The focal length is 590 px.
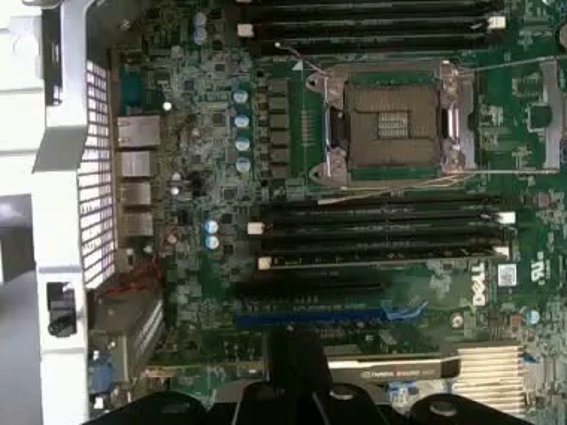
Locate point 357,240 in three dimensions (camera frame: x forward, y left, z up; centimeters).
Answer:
(35.6, -4.4, -1.6)

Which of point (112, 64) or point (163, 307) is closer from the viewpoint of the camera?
point (112, 64)

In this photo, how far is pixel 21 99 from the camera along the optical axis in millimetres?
360

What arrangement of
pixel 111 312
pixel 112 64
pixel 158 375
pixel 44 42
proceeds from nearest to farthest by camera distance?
pixel 44 42 → pixel 111 312 → pixel 158 375 → pixel 112 64

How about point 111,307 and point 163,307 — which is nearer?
point 111,307

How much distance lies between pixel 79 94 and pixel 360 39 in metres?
0.19

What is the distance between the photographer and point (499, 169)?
367 millimetres

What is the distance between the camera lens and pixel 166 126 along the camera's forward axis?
0.35 metres

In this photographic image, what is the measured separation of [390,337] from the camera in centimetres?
32.7

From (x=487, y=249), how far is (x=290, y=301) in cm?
12.1

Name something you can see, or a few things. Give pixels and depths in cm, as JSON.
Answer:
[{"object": "green motherboard", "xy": [399, 146], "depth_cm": 36.0}]

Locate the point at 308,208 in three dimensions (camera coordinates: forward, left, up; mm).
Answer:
(357, -15, 3)

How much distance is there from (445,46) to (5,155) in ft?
0.93

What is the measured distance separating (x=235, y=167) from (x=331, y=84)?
3.06 inches

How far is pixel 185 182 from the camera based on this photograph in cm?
35.2

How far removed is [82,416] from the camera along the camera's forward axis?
0.21 m

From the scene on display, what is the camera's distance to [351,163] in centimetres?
35.9

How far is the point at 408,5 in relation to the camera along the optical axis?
350 millimetres
